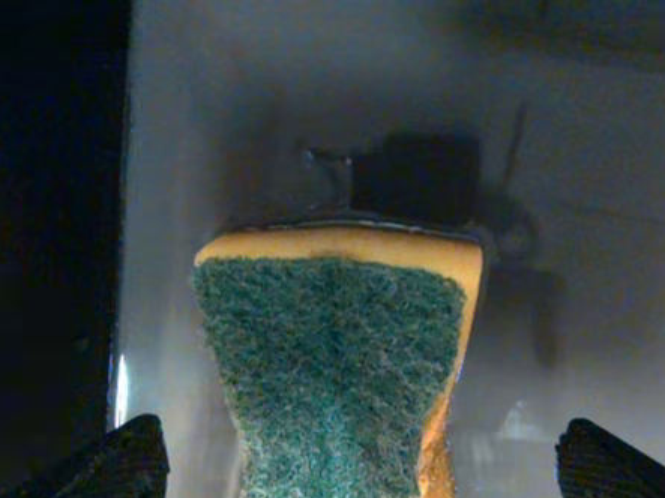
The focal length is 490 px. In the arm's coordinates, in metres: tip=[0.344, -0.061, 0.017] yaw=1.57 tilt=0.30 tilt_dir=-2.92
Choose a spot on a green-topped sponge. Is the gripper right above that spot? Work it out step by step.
Green-topped sponge: pixel (335, 374)
Spot straight below the gripper: (357, 442)
Offset right in the picture ≈ -0.003 m
Offset up in the picture ≈ 0.016 m
Picture right, in the arm's axes = (cos(yaw), sin(yaw)) = (cos(1.57), sin(1.57)) = (0.001, 1.000)
Picture up, in the arm's axes = (-sin(yaw), cos(yaw)) = (-1.000, 0.001)
Move = offset right × picture right + offset up × picture up = -0.003 × (0.001, 1.000) + 0.016 × (-1.000, 0.001) = (-0.016, -0.003) m
Target = tip + move = (0.344, -0.061) + (-0.016, -0.003) = (0.328, -0.064) m
Length of the move = √((-0.016)² + (-0.003)²) = 0.016 m
Lined up (within 0.02 m)? 0.016 < 0.02, so yes
